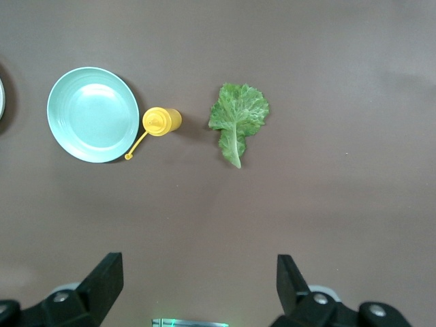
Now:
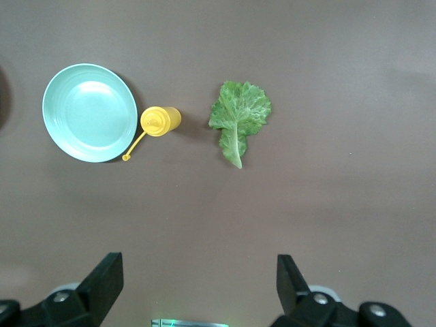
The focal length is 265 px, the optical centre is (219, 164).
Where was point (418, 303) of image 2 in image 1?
[416, 301]
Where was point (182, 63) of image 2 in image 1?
[182, 66]
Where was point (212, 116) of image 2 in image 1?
[211, 117]
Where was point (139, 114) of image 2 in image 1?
[141, 115]
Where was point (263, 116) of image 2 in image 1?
[262, 117]
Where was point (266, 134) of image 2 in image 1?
[264, 135]
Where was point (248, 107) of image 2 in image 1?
[246, 108]
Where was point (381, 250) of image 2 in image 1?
[378, 248]
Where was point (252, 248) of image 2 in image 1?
[251, 247]
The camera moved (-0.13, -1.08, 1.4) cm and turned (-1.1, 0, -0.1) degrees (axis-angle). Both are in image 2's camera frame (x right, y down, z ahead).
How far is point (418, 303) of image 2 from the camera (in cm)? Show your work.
Same point in image 1: (416, 301)
Lens distortion: small
Without the rotation = (416, 301) rotated by (1.1, 0, 0.1) degrees = (414, 295)
Shift in y = 295 − 303 = -8 px, too small to triangulate
Depth ≈ 62.9 cm
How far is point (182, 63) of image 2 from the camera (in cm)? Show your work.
Same point in image 1: (182, 66)
Lens distortion: small
Without the rotation = (182, 66) rotated by (1.1, 0, 0.1) degrees = (182, 60)
Shift in y = 60 − 63 = -3 px, too small to triangulate
Depth ≈ 53.3 cm
